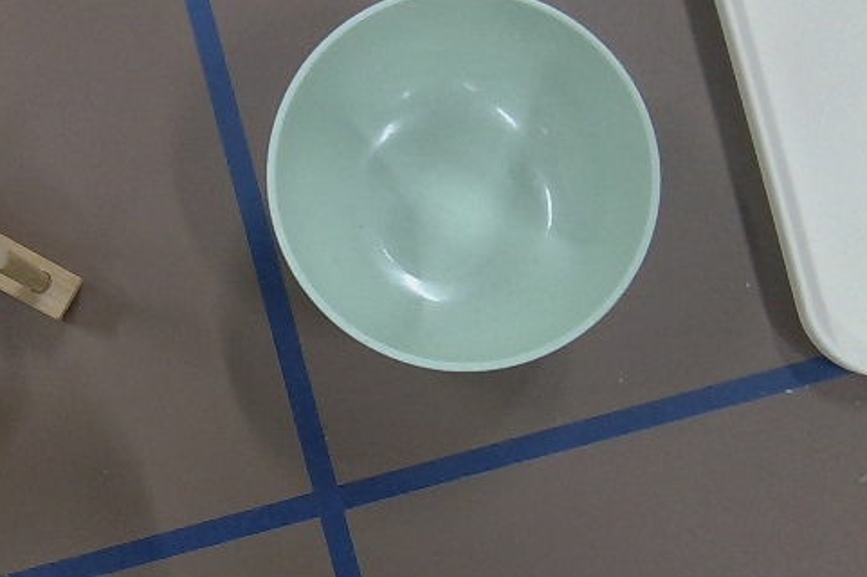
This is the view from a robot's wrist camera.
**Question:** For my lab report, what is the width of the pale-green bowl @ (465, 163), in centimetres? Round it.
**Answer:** Around 13 centimetres.

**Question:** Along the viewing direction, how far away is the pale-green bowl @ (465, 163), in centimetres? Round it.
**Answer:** Around 33 centimetres.

